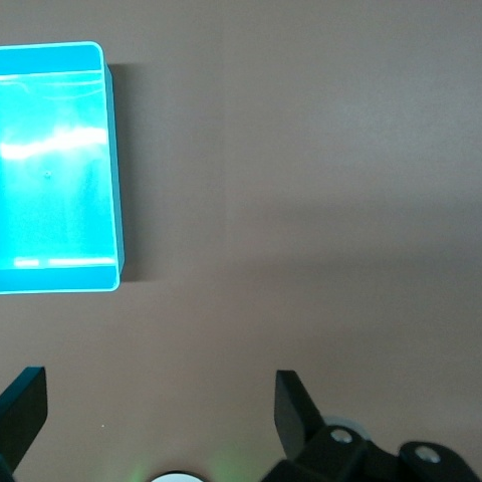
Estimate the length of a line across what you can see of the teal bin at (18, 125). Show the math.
Actual span ≈ 32.5 cm
Opposite edges: (10, 46), (27, 293)
Span in pixels = √((27 - 10)² + (293 - 46)²) = 248 px
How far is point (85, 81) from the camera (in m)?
0.577
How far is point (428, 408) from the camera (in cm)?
67.8
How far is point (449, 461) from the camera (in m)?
0.094
